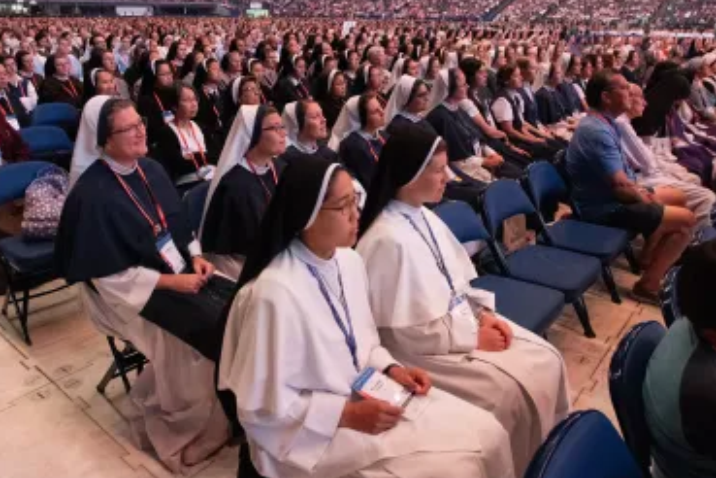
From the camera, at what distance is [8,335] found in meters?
3.75

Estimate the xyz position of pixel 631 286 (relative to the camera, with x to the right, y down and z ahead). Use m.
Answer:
(2.34, 0.39, 4.77)

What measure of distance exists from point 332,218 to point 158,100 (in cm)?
497

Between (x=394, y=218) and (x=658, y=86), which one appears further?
(x=658, y=86)

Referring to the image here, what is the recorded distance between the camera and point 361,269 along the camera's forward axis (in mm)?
2230

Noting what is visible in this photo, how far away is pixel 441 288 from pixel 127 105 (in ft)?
6.44

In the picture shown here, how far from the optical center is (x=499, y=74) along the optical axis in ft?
23.9

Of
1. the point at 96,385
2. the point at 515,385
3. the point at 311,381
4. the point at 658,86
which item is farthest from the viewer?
the point at 658,86

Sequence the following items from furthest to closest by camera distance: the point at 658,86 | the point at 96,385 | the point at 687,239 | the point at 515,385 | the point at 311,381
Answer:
the point at 658,86
the point at 687,239
the point at 96,385
the point at 515,385
the point at 311,381

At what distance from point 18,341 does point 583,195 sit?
435 centimetres

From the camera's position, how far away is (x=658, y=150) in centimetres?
558

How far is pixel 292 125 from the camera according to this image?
4.41m

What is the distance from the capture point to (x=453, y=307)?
2.45m

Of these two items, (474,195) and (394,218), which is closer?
(394,218)

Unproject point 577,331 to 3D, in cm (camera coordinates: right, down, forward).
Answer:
(157, 65, 402)

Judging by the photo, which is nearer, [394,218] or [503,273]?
[394,218]

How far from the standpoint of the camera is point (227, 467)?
9.16ft

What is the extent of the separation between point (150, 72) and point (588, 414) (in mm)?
6703

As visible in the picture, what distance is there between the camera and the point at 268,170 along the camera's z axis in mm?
3487

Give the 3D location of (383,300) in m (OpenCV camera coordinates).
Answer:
(0.11, 0.26, 2.43)

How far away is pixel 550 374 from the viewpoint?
8.14 ft

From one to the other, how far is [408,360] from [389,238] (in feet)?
1.84

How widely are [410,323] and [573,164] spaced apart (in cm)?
271
